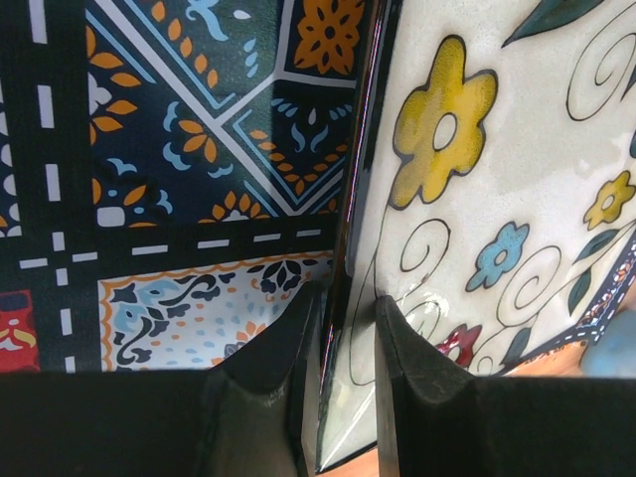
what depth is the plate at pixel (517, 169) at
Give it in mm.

153 millimeters

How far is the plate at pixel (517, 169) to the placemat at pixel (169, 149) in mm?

119 millimeters

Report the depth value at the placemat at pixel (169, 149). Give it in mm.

105 millimeters

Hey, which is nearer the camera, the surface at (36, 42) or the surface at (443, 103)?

The surface at (36, 42)

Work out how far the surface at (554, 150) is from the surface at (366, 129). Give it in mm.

92 millimeters

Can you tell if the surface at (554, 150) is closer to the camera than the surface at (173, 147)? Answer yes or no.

No

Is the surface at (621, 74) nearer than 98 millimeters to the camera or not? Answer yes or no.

No

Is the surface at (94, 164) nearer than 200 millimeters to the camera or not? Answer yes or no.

Yes

